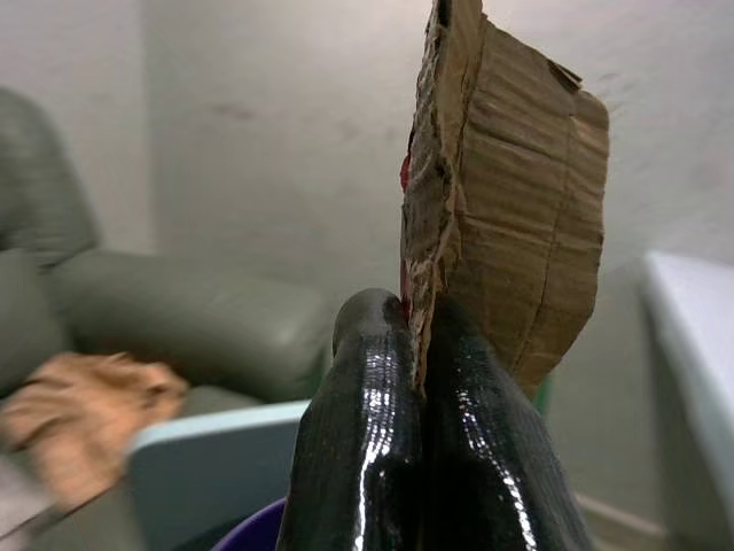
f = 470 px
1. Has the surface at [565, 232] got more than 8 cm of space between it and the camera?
Yes.
